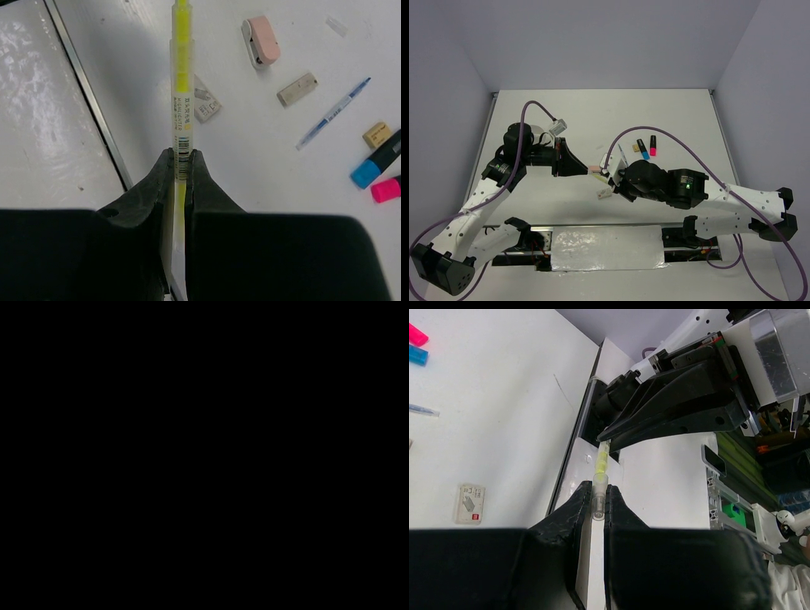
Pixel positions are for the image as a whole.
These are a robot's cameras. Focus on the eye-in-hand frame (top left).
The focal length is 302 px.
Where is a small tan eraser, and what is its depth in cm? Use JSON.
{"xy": [377, 134], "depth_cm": 40.8}
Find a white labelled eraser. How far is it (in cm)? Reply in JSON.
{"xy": [204, 101], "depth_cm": 37.3}
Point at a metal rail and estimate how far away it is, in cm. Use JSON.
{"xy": [73, 67], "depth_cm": 36.8}
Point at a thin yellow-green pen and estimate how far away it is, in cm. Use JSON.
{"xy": [181, 67], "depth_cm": 11.9}
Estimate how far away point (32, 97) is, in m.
0.352
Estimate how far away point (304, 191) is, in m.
0.401
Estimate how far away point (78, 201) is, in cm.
35.5
